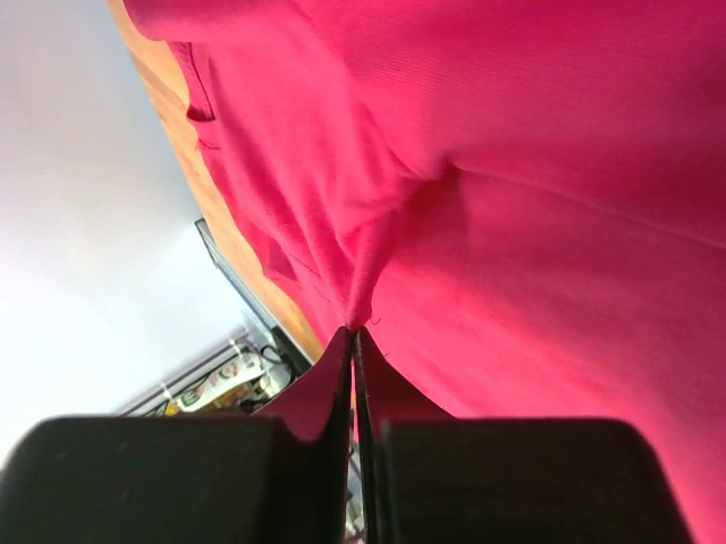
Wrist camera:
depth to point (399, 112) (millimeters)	113
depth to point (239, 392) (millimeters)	822
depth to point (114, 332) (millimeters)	640
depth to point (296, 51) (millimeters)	145
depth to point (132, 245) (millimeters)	573
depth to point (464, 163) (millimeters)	110
